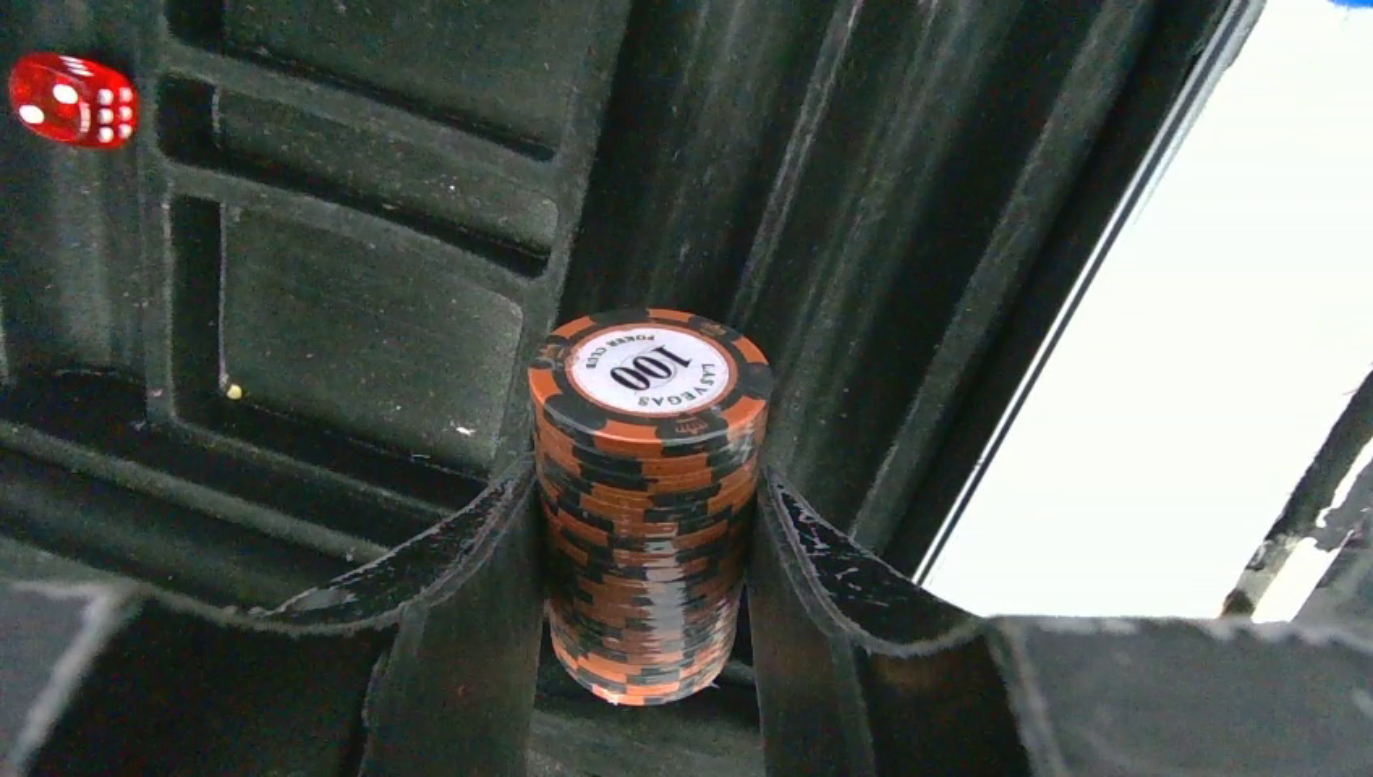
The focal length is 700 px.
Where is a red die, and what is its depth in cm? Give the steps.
Pixel: (73, 101)
Endpoints: (64, 143), (81, 59)
Span in pixels = √((81 - 64)² + (143 - 59)²) = 86 px
True span ≈ 2.1 cm
Distance = focal length × true span / span in pixels = 700 × 2.1 / 86 = 17.1 cm
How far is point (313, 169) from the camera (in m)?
0.182
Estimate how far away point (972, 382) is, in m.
0.154
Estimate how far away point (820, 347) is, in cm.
18.1
